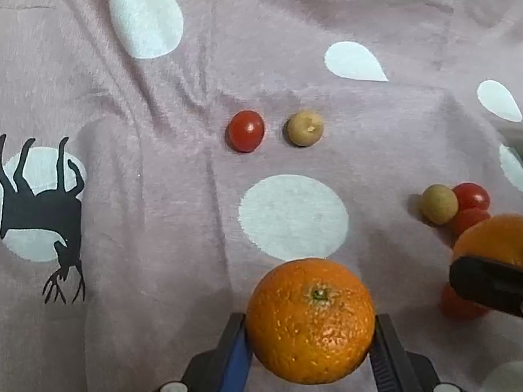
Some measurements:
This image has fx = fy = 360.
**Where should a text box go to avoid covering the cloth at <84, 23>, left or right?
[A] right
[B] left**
A

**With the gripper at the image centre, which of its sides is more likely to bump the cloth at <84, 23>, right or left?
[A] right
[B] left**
B

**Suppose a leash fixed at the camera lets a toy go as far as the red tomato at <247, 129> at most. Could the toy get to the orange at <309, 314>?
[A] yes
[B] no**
A

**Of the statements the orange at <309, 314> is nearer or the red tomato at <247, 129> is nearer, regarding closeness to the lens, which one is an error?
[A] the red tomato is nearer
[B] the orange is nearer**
A

